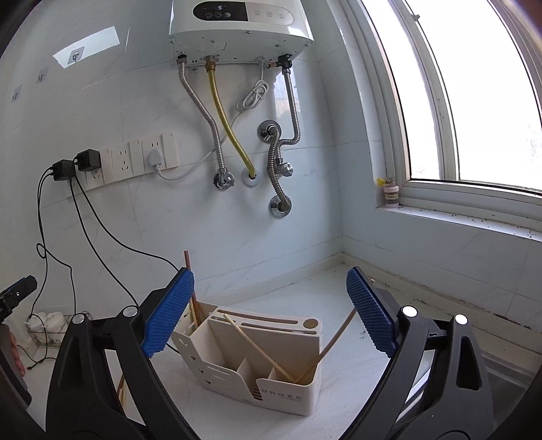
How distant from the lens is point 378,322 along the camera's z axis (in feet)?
0.23

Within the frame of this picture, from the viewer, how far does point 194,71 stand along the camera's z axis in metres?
0.43

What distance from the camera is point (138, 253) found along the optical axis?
0.45 meters

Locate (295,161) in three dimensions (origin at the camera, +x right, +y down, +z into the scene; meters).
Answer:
(0.075, -0.148, 0.574)

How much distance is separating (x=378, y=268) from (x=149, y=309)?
0.61m

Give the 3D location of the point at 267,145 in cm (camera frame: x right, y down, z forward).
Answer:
(-0.5, -18.2, 53.5)

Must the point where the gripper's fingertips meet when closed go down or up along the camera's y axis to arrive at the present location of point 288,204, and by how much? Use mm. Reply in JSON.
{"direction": "up", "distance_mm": 58}

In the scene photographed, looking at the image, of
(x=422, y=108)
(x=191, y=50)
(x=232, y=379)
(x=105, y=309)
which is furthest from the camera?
(x=105, y=309)

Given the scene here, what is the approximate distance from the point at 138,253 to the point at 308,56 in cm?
78.3

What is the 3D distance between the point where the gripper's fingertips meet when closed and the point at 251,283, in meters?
0.49

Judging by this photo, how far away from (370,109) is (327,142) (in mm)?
175

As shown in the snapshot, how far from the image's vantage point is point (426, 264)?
0.39 m

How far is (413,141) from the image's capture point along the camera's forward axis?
444mm

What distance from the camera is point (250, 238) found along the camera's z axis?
0.56 metres

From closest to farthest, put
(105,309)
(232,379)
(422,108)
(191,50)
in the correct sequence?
(232,379)
(191,50)
(422,108)
(105,309)

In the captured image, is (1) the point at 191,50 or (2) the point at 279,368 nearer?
(2) the point at 279,368

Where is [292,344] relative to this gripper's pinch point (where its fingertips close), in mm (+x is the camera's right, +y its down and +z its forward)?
(26, 122, 87)

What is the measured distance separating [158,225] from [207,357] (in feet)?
1.12

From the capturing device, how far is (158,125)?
421 millimetres

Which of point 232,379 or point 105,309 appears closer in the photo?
point 232,379

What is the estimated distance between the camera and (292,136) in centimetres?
55.7

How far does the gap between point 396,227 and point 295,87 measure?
1.601 ft

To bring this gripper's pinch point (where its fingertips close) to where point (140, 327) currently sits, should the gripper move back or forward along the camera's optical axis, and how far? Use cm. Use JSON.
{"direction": "back", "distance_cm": 6.6}

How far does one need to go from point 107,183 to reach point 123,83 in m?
0.27

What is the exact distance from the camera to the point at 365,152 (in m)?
0.51

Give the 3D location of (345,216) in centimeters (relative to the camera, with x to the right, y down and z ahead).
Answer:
(24.8, 1.0, 65.2)

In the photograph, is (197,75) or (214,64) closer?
(214,64)
